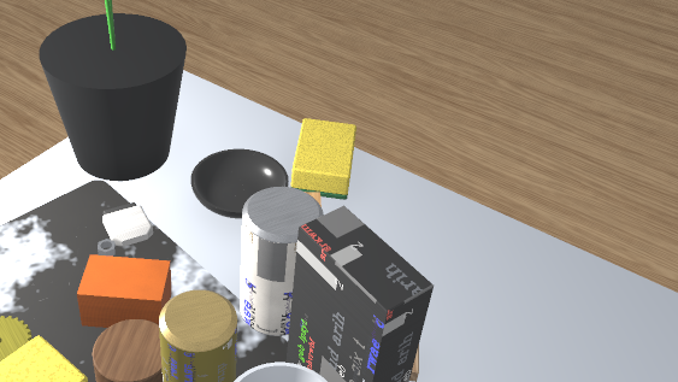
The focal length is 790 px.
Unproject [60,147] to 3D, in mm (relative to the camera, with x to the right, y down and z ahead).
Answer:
(-310, -48, 853)

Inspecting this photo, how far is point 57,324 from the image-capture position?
672 millimetres

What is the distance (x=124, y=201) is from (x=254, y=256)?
0.23 meters

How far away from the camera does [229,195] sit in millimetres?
815

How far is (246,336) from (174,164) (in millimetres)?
248

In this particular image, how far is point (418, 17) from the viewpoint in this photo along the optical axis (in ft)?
9.52

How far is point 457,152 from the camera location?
2.30 meters

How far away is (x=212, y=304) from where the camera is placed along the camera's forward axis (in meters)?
0.54

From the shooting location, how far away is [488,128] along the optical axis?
7.897 feet

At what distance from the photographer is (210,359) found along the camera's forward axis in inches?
20.45

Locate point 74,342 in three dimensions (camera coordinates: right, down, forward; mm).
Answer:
(-226, 130, 660)

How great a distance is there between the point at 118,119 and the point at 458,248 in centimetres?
35.9

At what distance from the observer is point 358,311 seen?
52.7 cm

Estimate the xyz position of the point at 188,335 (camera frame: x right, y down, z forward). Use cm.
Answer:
(-9.9, 9.5, 51.4)

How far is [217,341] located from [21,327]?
9.38 inches

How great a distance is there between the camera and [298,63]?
8.486ft
